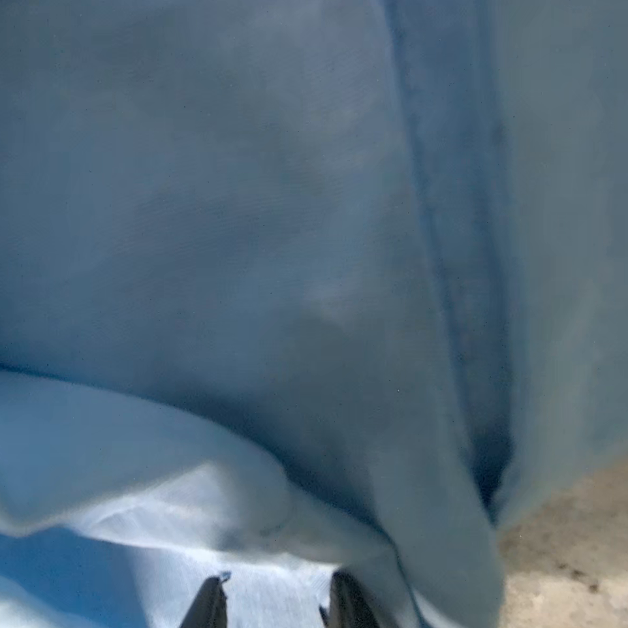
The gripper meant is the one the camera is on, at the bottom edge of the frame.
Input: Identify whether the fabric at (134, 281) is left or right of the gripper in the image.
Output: For the fabric at (134, 281), it's left.
